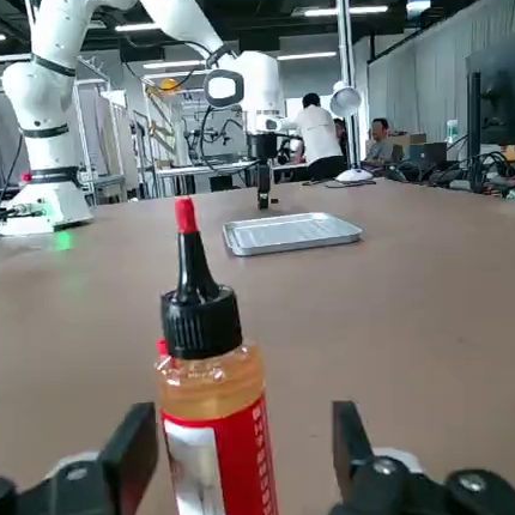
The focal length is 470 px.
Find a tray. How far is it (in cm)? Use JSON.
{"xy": [301, 238], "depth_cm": 69.7}
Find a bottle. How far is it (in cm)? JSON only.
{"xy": [211, 379], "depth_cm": 12.8}
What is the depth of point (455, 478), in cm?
9.9
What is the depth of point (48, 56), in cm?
109.4
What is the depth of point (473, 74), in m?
1.47
